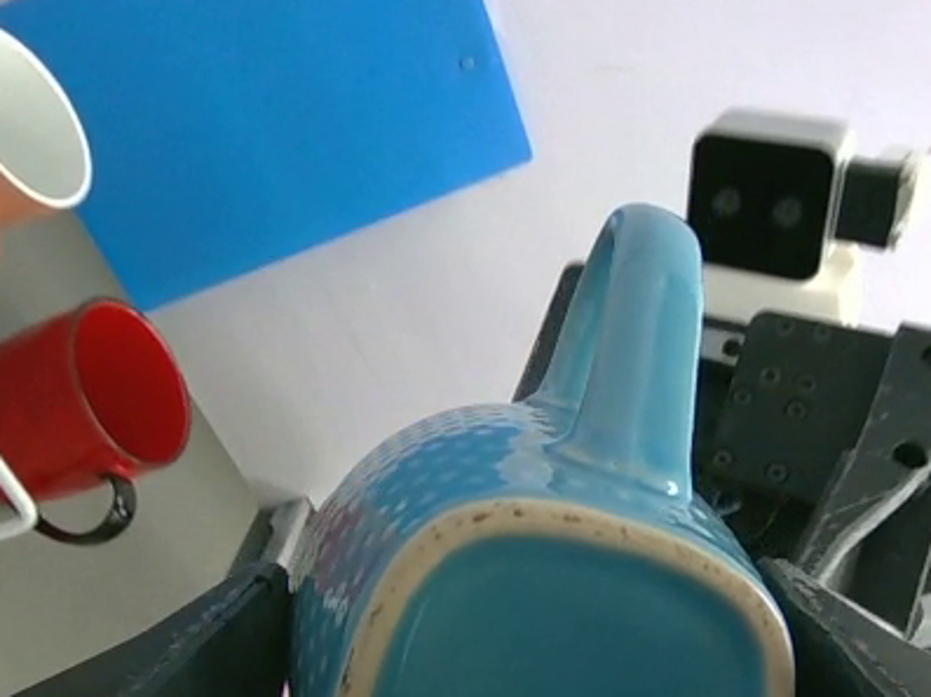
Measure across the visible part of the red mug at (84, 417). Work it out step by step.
Actual span ≈ 9.6 cm
Opposite edges: (40, 328), (133, 512)
Span in the image = √((133 - 40)² + (512 - 328)²) = 206 px
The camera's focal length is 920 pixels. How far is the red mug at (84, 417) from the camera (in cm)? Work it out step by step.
Depth = focal length · actual span / span in the image = 920 · 9.6 / 206 = 42.9 cm
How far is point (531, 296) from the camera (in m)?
0.665
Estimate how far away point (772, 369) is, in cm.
25.5
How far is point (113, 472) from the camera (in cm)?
43.8
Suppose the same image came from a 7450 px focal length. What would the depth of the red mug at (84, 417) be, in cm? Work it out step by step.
Depth = focal length · actual span / span in the image = 7450 · 9.6 / 206 = 347.2 cm
